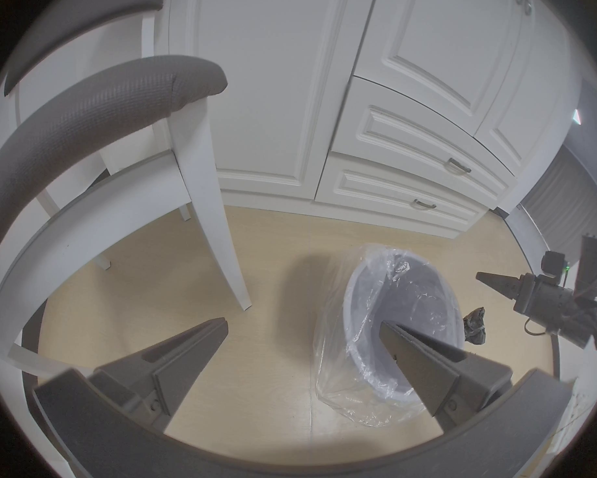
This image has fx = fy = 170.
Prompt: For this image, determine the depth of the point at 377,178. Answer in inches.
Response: Estimated at 18.1 in.

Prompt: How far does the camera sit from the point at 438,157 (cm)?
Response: The point at 438,157 sits about 35.7 cm away.

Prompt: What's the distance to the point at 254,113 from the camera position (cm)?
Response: About 32.8 cm.

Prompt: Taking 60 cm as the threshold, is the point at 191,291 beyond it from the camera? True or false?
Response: false

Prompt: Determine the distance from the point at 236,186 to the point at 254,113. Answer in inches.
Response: That's roughly 9.1 in.

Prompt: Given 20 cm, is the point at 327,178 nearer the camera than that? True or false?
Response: false

